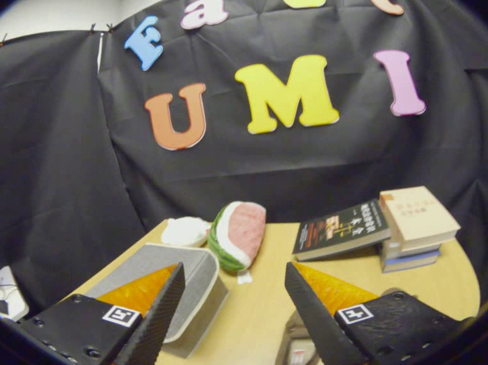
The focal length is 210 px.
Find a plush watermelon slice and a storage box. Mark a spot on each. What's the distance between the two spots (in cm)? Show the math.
Plush watermelon slice: at (236, 229), depth ~ 53.7 cm
Storage box: at (205, 292), depth ~ 33.9 cm
Offset in the image plane ~ 11.3 cm
Depth offset = 53.7 - 33.9 = 19.8 cm
Distance = sqrt(offset in the image plane**2 + depth offset**2) = sqrt(11.3**2 + 19.8**2) = 22.8 cm
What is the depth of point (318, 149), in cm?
74.2
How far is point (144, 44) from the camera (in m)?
0.830
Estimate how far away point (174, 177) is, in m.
0.981
